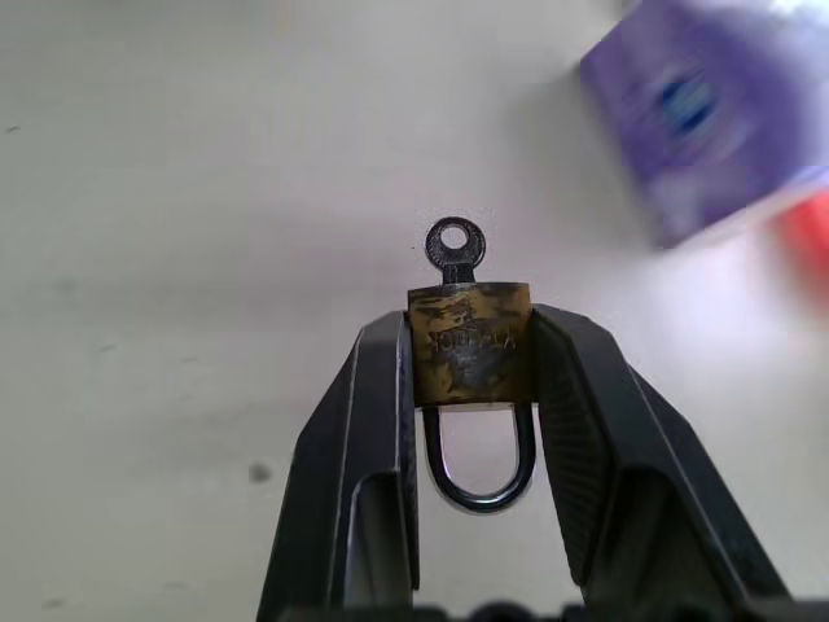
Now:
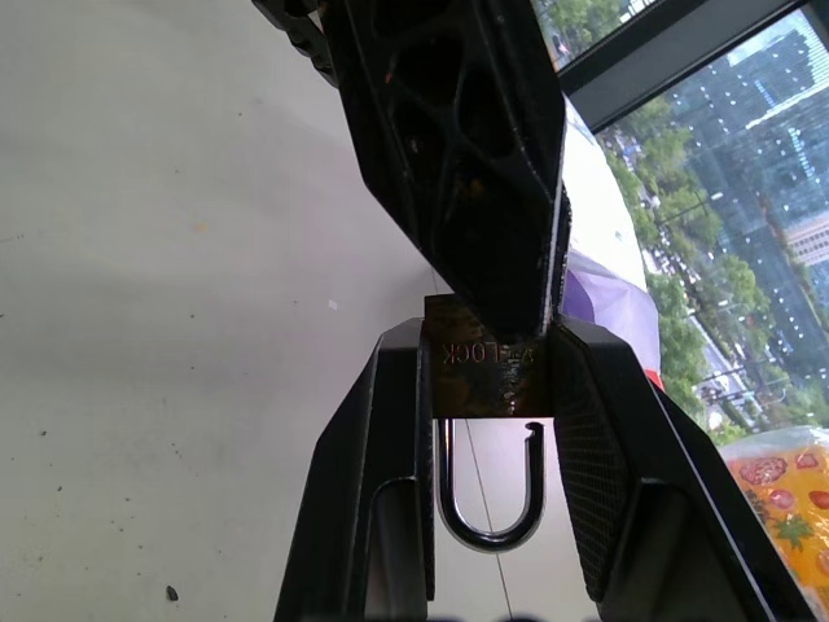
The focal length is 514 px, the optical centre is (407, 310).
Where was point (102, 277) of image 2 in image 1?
[164, 86]
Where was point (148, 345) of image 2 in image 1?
[232, 162]
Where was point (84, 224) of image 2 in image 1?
[132, 24]
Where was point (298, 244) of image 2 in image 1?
[414, 38]
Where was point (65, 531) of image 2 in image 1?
[155, 380]
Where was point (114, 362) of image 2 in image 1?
[191, 182]
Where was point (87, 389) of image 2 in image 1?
[161, 215]
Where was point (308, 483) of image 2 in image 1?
on the gripper
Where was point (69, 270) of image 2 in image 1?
[120, 78]
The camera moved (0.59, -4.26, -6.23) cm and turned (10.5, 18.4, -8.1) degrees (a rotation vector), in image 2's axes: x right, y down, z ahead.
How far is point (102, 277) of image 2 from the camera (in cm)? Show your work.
Same point in image 1: (164, 86)
Lens distortion: small
Without the rotation = (164, 86) rotated by (-10.5, -18.4, 8.1) degrees = (-16, 107)
Parallax in y = 107 - 277 = -170 px
Pixels from centre = 107 - 310 = -203 px
Depth = (focal length * move down - pixels from centre * move ahead) / parallax = (514 * (-4.26) - (-203) * (-6.23)) / (-170) = (-2189.64 - 1264.69) / (-170) = -3454.33 / (-170) = 20.3 cm
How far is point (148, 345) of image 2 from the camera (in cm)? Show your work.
Same point in image 1: (232, 162)
Lens distortion: small
Without the rotation = (232, 162) rotated by (-10.5, -18.4, 8.1) degrees = (52, 205)
Parallax in y = 205 - 345 = -140 px
Pixels from centre = 205 - 310 = -105 px
Depth = (focal length * move down - pixels from centre * move ahead) / parallax = (514 * (-4.26) - (-105) * (-6.23)) / (-140) = (-2189.64 - 654.15) / (-140) = -2843.79 / (-140) = 20.3 cm
